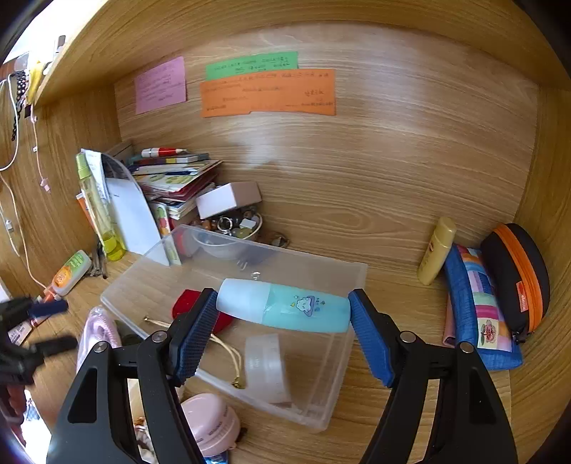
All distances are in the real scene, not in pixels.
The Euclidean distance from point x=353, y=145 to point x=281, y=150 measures 0.101 m.
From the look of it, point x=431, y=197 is 0.254 m from the camera.
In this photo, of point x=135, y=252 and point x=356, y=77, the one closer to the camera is point x=356, y=77.
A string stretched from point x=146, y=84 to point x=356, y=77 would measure 0.373 m.
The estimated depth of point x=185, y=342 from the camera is 0.072 m.
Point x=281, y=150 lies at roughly 0.297 m from the camera.
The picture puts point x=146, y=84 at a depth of 0.285 m.
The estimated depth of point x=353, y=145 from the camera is 0.260 m.
